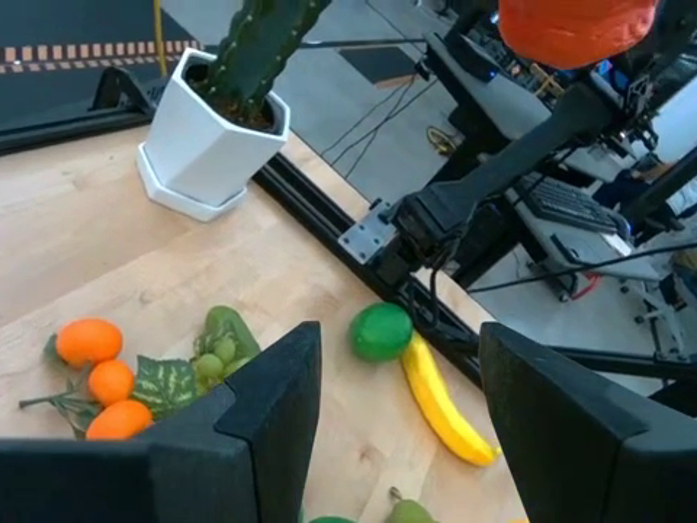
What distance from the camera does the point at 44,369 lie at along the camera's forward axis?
35.8 centimetres

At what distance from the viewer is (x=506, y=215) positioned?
1.090 m

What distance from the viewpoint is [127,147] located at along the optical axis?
563 millimetres

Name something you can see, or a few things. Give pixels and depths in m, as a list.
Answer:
- green cactus (256, 61): 0.456 m

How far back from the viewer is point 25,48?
1778 mm

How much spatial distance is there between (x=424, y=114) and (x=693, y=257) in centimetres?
242.7

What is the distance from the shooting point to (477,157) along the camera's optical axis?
46.11 inches

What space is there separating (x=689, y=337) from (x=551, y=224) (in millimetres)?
3521

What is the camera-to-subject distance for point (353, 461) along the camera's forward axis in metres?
0.462

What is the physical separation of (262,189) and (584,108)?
1.415 ft

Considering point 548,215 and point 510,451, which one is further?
point 548,215

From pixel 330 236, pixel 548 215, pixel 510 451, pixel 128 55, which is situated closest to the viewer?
pixel 510 451

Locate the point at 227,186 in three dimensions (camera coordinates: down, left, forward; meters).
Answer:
(-0.084, 0.136, 0.532)

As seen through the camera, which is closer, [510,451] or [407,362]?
[510,451]

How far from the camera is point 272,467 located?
6.8 cm

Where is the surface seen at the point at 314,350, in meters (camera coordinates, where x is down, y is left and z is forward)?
(0.017, 0.007, 0.092)

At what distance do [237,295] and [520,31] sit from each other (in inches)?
16.01

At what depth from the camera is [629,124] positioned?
1.839 feet
